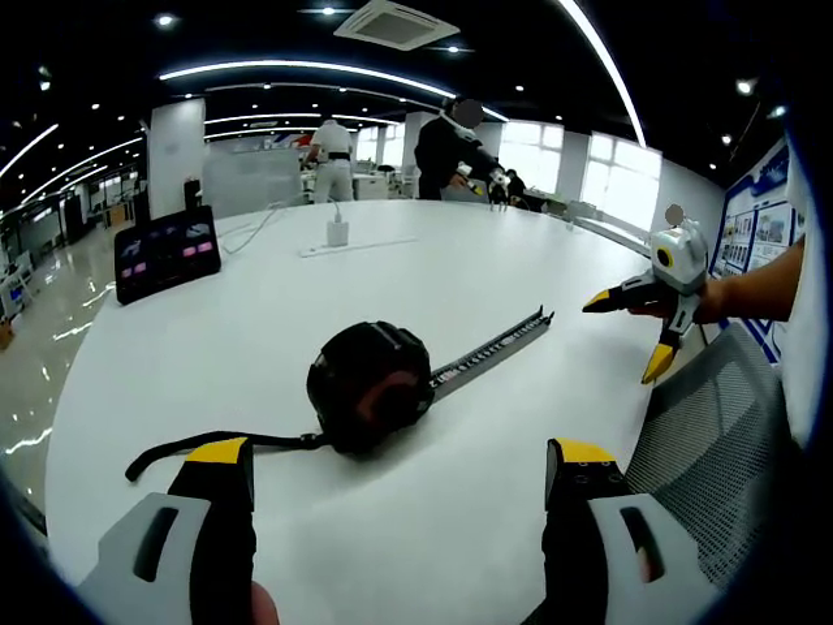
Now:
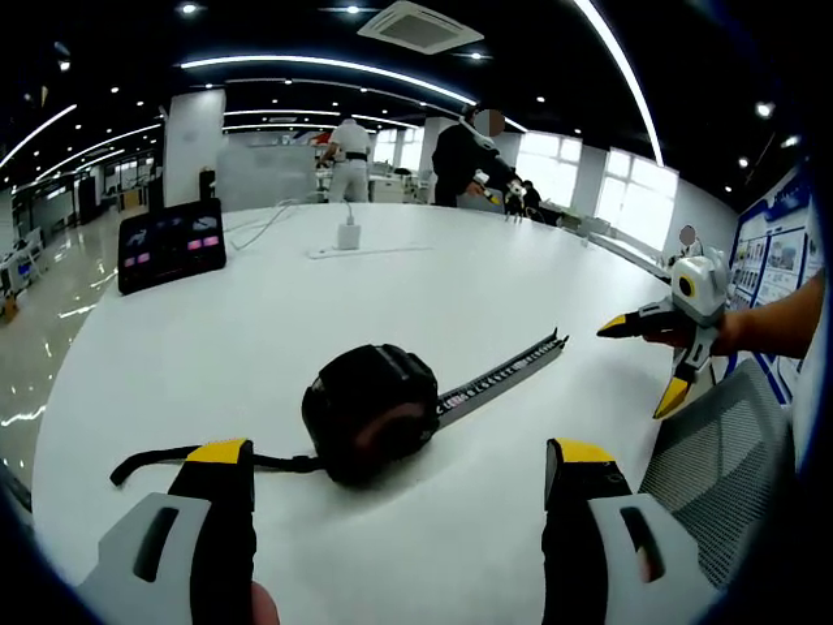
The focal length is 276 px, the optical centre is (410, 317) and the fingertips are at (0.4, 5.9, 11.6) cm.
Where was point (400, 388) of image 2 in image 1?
[394, 357]
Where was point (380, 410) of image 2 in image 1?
[378, 378]
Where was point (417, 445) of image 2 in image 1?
[414, 417]
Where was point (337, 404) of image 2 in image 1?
[339, 374]
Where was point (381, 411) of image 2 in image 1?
[378, 379]
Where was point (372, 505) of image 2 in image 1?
[376, 475]
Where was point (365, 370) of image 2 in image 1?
[361, 343]
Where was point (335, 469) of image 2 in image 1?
[339, 442]
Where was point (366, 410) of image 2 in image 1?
[365, 379]
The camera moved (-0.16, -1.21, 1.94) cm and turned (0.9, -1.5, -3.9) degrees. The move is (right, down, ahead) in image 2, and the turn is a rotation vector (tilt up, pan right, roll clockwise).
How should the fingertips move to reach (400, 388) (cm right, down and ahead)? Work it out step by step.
In image 1: (394, 357)
Lens distortion: small
Corrected for the turn = (394, 357) rotated by (-0.9, 1.5, 3.9) degrees = (398, 360)
Disparity in y = 360 - 388 = -28 px
Pixels from centre = 360 - 317 = 43 px
Depth = (focal length · move down - pixels from centre · move ahead) / disparity = (276 · (-1.21) - 43 · 1.94) / (-28) = (-333.96 - 83.42) / (-28) = -417.38 / (-28) = 14.9 cm
Right of the camera ≈ -0.5 cm
Down from the camera ≈ 4.0 cm
Offset = (right, down, depth) - fingertips = (-0.5, 4.0, 14.9) - (0.4, 5.9, 11.6) = (-0.9, -1.9, 3.3) cm
Is that point where the fingertips would close? no
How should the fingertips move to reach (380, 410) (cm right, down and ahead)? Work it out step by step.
In image 1: (378, 378)
Lens distortion: too large to triangulate
Depth by eye ≈ 13.5 cm
Right of the camera ≈ -1.5 cm
Down from the camera ≈ 4.8 cm
Offset = (right, down, depth) - fingertips = (-1.5, 4.8, 13.5) - (0.4, 5.9, 11.6) = (-1.9, -1.1, 1.9) cm
Is that point where the fingertips would close? no
